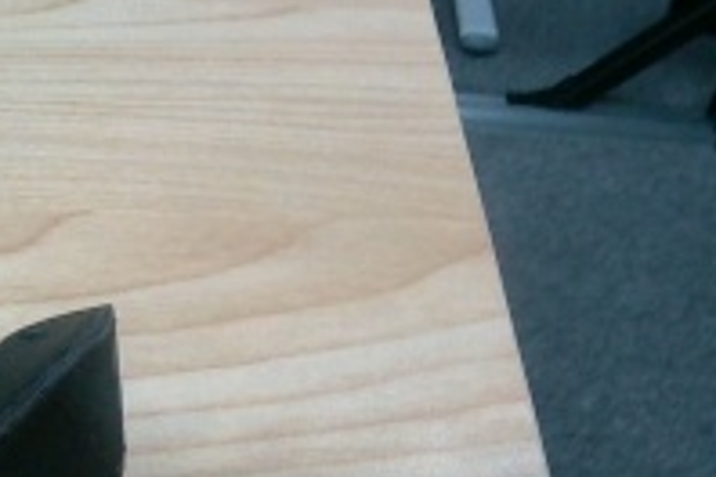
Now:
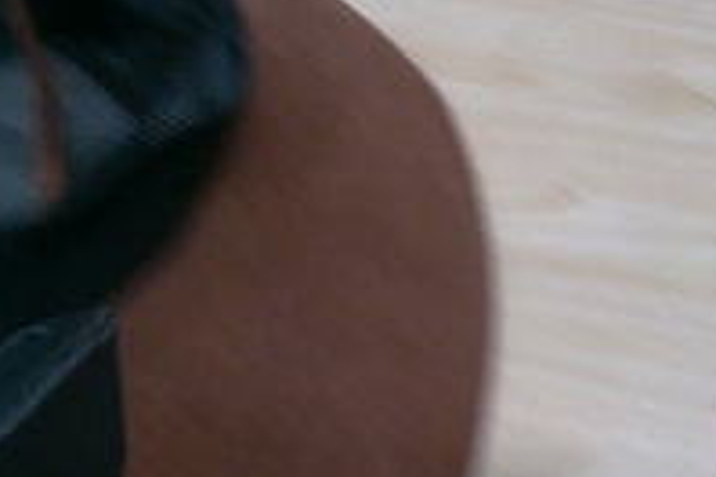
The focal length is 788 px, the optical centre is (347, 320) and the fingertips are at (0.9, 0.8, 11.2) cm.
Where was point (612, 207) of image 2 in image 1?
[122, 3]
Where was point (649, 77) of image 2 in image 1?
out of view
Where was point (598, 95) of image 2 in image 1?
out of view
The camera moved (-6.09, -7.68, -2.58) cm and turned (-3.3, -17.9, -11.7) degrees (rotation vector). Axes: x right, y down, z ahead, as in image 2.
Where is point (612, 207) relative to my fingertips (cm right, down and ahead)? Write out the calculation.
Match in image 1: (122, 3)
Lens distortion: small
With the camera's turn undone = (122, 3) rotated by (3.3, 17.9, 11.7) degrees = (443, -56)
Disparity in y = -56 - 207 = -263 px
Pixels from centre = -56 - 320 = -376 px
Depth = (focal length * move down - pixels from centre * move ahead) / disparity = (788 * (-7.68) - (-376) * (-2.58)) / (-263) = (-6051.84 - 970.08) / (-263) = -7021.92 / (-263) = 26.7 cm
Right of the camera = (x - centre x) * depth / focal length = (612 - 347) * 26.7 / 788 = 9.0 cm
Down from the camera = (y - centre y) * depth / focal length = (207 - 320) * 26.7 / 788 = -3.8 cm
From the fingertips = (right, down, depth) - fingertips = (9.0, -3.8, 26.7) - (0.9, 0.8, 11.2) = (8.1, -4.6, 15.5) cm
Between the fingers? no
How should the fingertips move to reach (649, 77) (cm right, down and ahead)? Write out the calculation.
Match in image 1: out of view, so can't triangulate
Estimated depth ~ 30.4 cm
Right of the camera = (x - centre x) * depth / focal length = (649 - 347) * 30.4 / 788 = 11.7 cm
Down from the camera = (y - centre y) * depth / focal length = (77 - 320) * 30.4 / 788 = -9.4 cm
From the fingertips = (right, down, depth) - fingertips = (11.7, -9.4, 30.4) - (0.9, 0.8, 11.2) = (10.8, -10.2, 19.2) cm
Between the fingers? no
